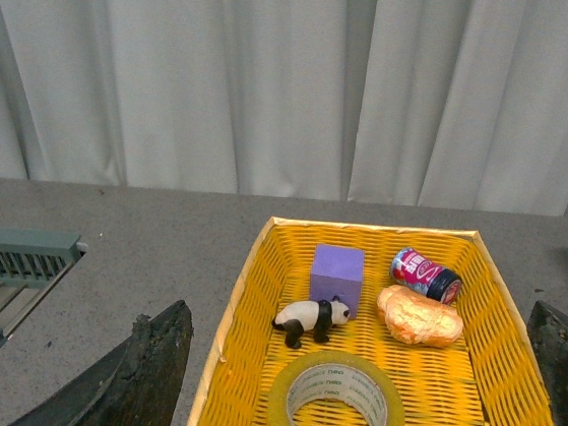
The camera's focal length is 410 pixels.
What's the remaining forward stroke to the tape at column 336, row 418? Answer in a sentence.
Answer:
The along-axis distance from the fingertips to the tape at column 336, row 418 works out to 16.5cm.
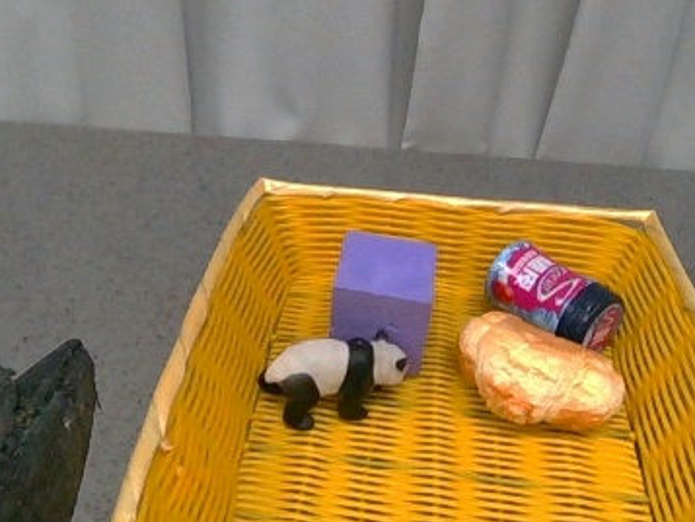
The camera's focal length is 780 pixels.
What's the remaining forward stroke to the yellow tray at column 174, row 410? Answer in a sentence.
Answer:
The along-axis distance from the fingertips to the yellow tray at column 174, row 410 works out to 19.9cm.
